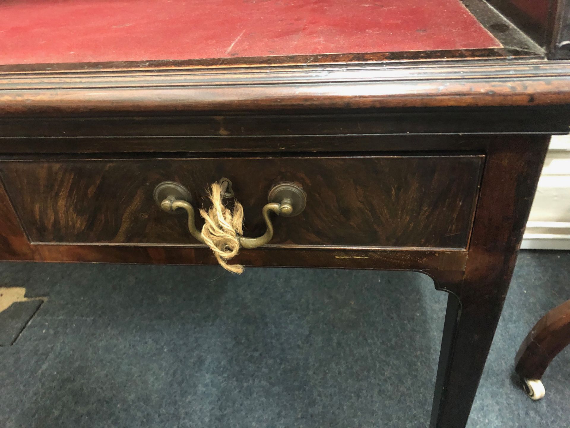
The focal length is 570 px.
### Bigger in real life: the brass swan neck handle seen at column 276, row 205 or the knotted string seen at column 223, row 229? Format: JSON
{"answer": "brass swan neck handle"}

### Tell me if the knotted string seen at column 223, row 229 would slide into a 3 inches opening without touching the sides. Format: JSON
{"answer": true}

